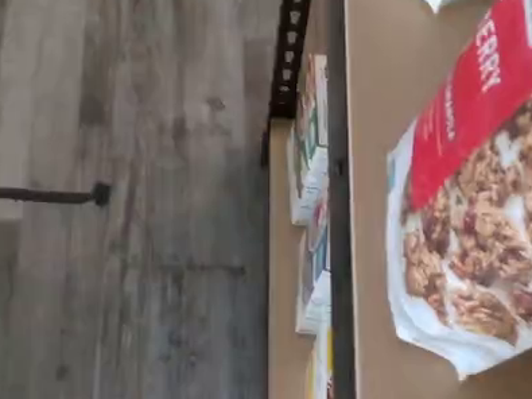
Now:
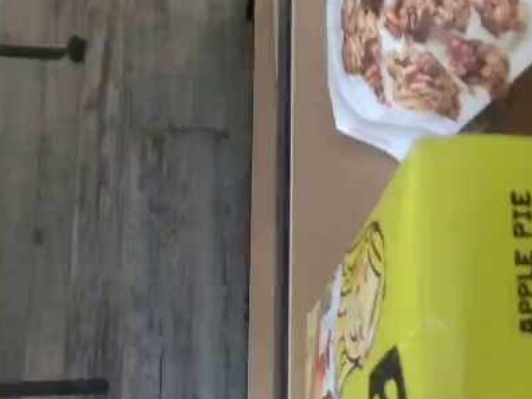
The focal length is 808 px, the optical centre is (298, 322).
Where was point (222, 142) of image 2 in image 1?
[239, 278]
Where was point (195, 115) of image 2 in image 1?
[213, 253]
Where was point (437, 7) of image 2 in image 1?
[501, 264]
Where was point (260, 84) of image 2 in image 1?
[276, 226]
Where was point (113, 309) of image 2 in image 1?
out of view
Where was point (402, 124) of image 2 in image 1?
[461, 341]
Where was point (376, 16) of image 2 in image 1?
[440, 257]
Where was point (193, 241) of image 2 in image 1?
[211, 374]
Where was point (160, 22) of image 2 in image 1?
[180, 168]
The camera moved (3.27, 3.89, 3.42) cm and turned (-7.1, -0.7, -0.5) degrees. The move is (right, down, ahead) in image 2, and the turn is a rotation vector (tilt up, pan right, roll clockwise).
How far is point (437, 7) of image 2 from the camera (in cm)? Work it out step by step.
Same point in image 1: (501, 264)
Lens distortion: small
Without the rotation = (501, 264) rotated by (7.1, 0.7, 0.5) degrees = (516, 163)
Shift in y = 163 − 7 = 156 px
Pixels from centre = 163 − 322 = -159 px
Depth = (focal length × move down − pixels from centre × move ahead) ÷ shift = (808 × 3.89 − (-159) × 3.42) ÷ 156 = (3143.12 − (-543.78)) ÷ 156 = 3686.9 ÷ 156 = 23.6 cm
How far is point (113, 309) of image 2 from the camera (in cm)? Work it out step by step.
Same point in image 1: out of view, so can't triangulate
Depth by eye ≈ 103.3 cm
